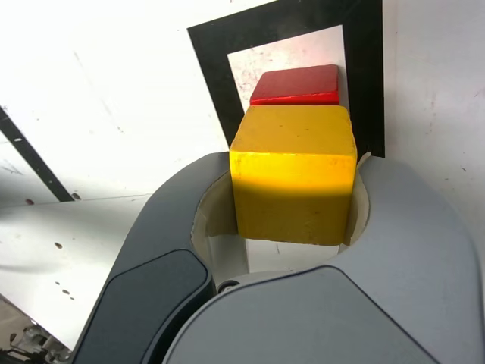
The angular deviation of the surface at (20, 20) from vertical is 90 degrees.
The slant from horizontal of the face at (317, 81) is 89 degrees.
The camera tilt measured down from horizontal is 50 degrees.
